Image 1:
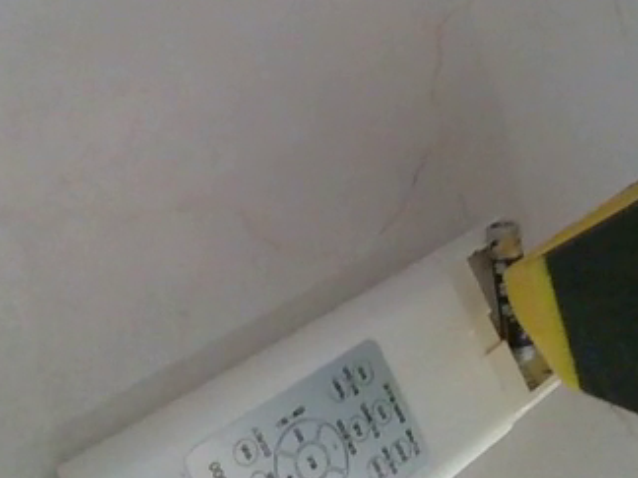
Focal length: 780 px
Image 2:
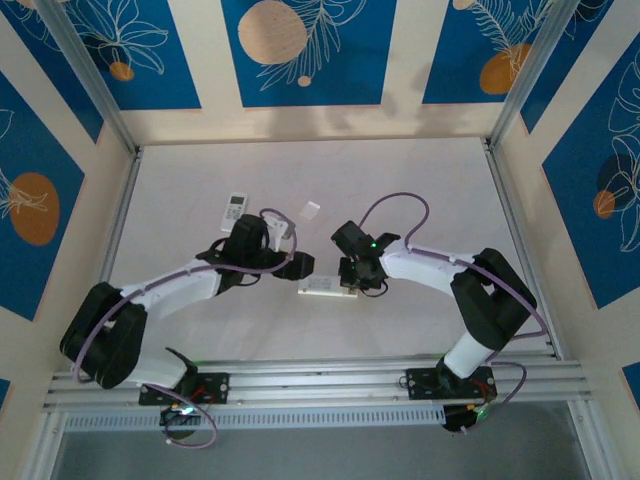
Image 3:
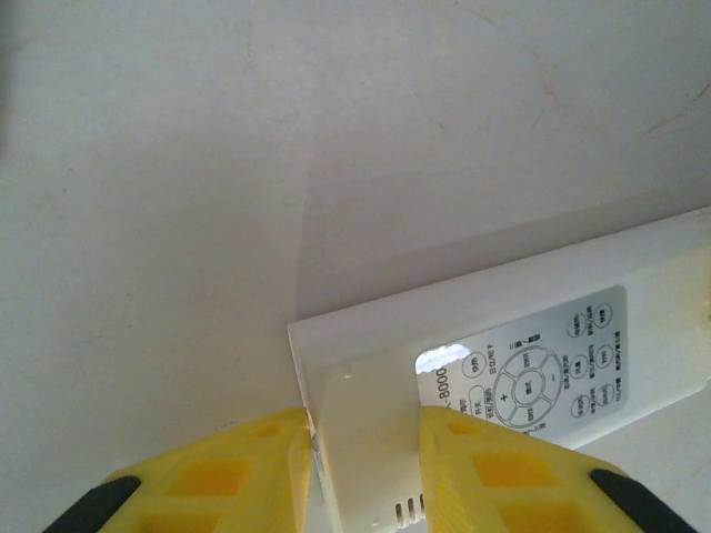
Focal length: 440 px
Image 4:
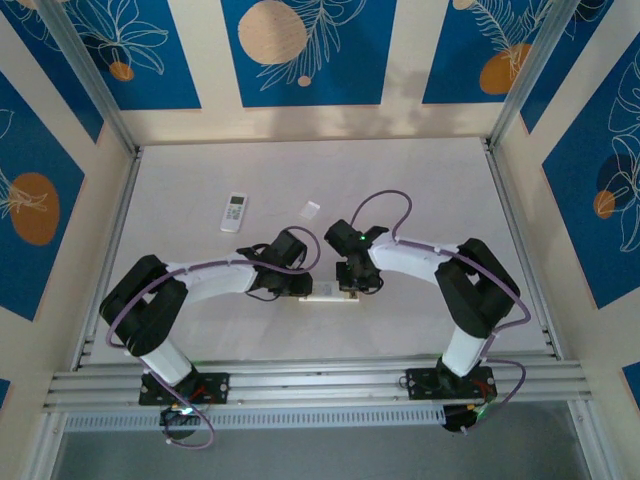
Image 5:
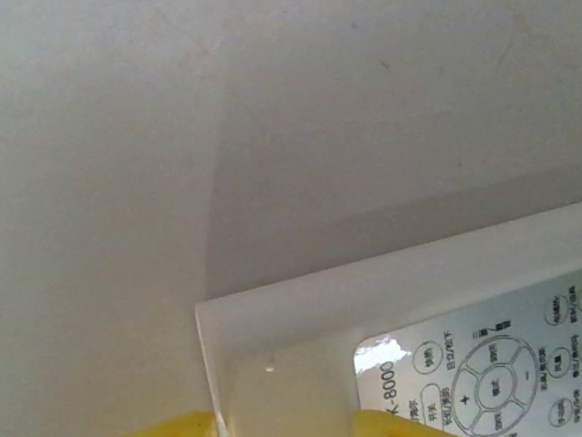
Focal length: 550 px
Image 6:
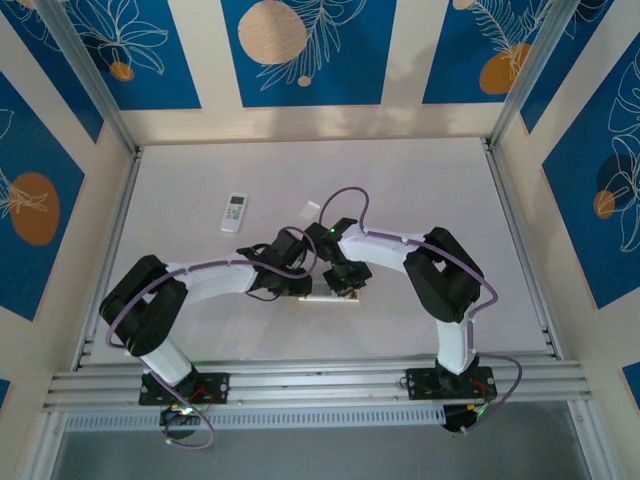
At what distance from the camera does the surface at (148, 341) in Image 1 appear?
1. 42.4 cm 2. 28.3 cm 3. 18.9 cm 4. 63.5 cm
3
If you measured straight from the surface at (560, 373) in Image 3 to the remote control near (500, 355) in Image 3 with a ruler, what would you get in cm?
1.9 cm
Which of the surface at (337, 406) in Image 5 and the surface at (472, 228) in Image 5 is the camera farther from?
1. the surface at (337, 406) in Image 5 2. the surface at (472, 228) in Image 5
2
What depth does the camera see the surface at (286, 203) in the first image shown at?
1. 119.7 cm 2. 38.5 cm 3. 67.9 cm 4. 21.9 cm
4
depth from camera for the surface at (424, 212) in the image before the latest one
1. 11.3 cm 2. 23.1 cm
1
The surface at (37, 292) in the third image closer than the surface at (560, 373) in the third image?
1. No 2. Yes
2
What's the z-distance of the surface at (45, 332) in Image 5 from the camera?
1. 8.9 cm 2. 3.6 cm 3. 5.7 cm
1
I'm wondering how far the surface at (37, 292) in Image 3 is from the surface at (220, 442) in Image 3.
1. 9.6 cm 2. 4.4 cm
2
